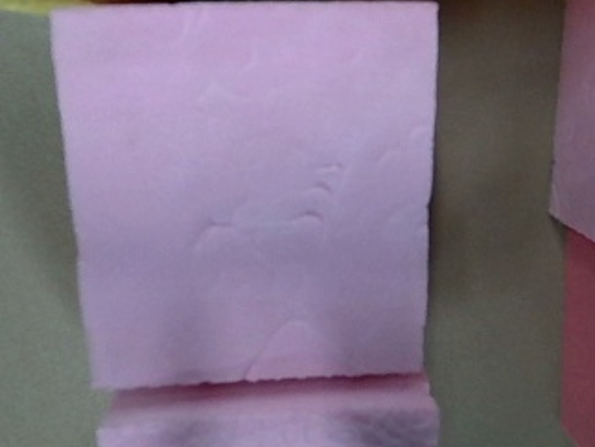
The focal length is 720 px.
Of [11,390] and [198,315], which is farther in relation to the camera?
[11,390]

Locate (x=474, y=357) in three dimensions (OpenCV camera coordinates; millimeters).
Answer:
(49, 37, 194)

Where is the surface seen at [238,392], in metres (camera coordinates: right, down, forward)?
(-0.011, 0.030, 0.128)

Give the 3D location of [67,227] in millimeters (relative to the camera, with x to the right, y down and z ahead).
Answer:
(-56, 1, 177)

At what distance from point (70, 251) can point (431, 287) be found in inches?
3.64

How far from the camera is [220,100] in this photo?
11.0 cm

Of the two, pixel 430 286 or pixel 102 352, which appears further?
pixel 430 286

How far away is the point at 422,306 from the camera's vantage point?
0.123m

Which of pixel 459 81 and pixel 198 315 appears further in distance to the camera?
pixel 459 81

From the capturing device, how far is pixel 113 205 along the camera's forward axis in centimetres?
11.3

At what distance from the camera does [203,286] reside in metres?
0.118

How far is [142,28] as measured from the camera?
0.349ft

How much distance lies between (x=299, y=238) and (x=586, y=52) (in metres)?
0.087

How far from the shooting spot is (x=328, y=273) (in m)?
0.119

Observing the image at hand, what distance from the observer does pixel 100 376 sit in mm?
121

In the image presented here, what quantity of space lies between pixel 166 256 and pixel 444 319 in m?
0.098

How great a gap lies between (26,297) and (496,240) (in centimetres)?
12.1

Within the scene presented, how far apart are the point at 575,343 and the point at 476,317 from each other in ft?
0.087

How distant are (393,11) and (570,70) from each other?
0.258 feet

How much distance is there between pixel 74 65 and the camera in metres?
0.107

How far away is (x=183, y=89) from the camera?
109 millimetres
